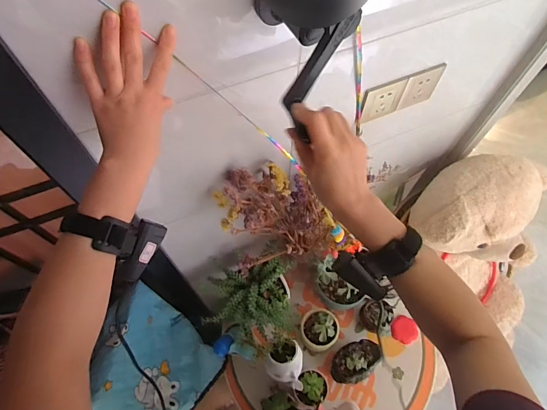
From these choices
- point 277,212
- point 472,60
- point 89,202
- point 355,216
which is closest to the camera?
point 89,202

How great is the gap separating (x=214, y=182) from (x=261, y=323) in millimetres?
380

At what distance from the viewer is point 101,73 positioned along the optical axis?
1.196ft

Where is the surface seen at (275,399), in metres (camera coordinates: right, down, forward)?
(0.004, 0.466, 0.839)

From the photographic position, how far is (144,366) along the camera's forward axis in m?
0.843

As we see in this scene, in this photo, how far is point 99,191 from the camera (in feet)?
1.176

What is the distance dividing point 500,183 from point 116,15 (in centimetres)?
87.4

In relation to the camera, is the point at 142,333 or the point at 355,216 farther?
the point at 142,333

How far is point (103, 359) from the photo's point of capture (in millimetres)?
734

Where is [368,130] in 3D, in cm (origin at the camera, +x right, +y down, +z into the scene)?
(22.0, -17.3, 80.9)

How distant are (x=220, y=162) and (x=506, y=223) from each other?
2.435 ft

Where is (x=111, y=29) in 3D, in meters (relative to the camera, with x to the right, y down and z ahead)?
(-0.159, -0.171, 0.343)

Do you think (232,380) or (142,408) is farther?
(232,380)

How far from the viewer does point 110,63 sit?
356mm

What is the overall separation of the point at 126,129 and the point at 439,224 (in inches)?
30.62

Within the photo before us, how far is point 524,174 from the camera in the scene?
2.902ft

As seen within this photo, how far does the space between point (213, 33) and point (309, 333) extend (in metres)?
0.770

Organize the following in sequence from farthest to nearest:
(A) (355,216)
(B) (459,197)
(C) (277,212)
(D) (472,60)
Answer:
1. (B) (459,197)
2. (D) (472,60)
3. (C) (277,212)
4. (A) (355,216)

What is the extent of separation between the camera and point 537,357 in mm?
1305

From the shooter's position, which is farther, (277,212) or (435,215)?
(435,215)

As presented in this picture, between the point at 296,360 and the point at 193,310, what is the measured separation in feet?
1.023

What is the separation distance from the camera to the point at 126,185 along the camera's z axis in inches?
14.84

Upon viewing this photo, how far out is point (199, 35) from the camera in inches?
32.99
